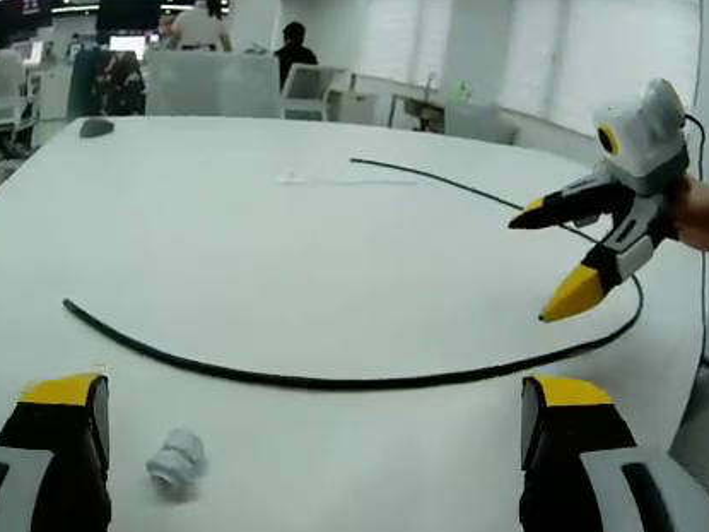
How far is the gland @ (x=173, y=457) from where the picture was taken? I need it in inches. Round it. ~6 inches
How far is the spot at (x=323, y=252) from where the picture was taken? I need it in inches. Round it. ~15 inches
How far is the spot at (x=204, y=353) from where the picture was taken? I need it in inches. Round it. ~9 inches
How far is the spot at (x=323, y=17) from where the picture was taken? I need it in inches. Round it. ~177 inches
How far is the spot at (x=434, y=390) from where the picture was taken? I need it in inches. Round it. ~9 inches
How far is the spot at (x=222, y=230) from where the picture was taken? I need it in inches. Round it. ~15 inches
